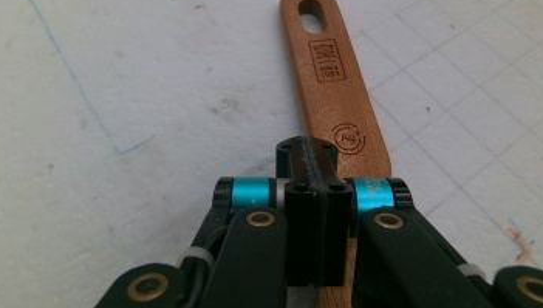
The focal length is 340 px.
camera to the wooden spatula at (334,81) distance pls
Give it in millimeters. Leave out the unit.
122
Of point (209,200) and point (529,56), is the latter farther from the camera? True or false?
true
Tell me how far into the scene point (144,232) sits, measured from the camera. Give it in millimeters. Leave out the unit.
106
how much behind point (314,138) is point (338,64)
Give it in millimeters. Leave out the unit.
33
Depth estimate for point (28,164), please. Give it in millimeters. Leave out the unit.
115
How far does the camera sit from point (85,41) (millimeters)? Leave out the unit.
139
